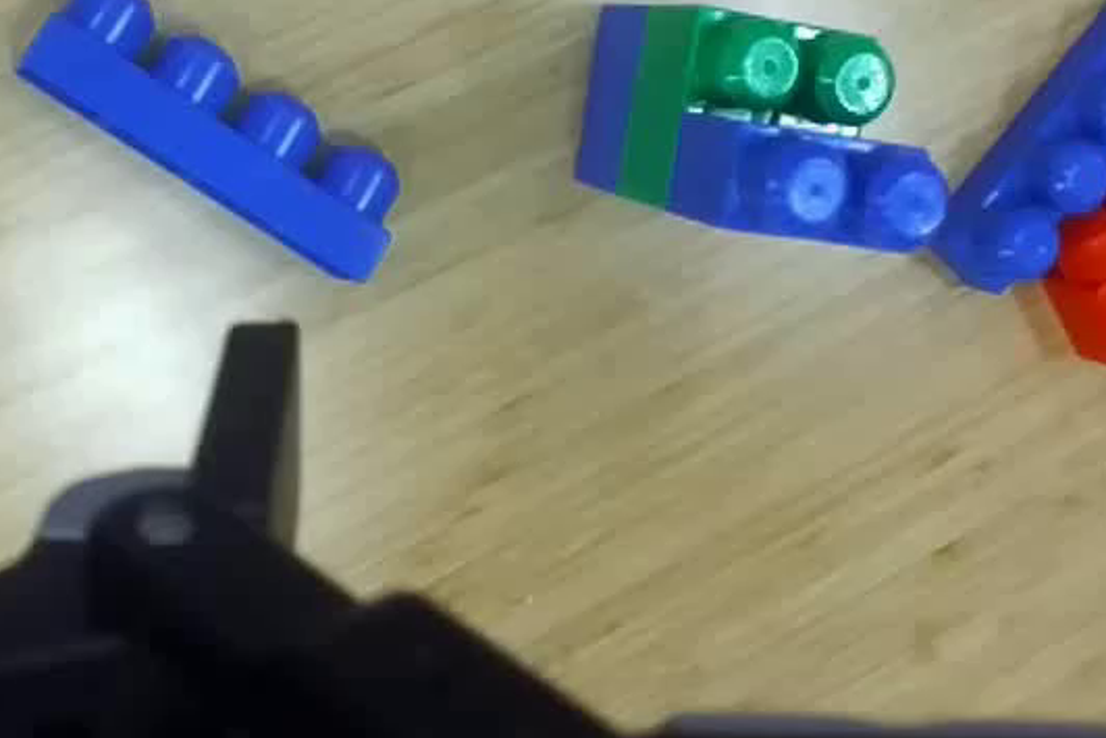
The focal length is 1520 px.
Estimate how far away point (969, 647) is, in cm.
61.0
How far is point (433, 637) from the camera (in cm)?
9.5
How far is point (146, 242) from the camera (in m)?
0.504
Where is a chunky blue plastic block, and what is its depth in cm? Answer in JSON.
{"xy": [159, 104], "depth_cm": 47.0}
